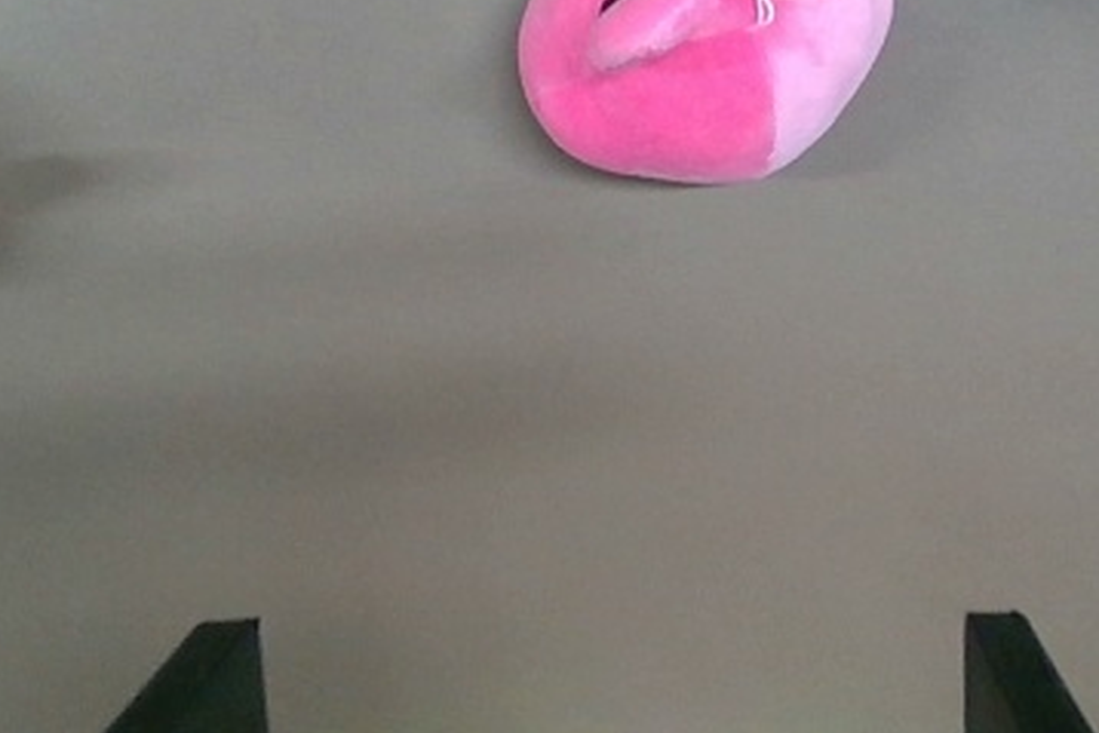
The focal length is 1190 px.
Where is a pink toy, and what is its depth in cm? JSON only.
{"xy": [710, 19], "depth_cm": 51.8}
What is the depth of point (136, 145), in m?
0.661
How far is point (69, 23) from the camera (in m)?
0.648
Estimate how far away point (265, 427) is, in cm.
69.1
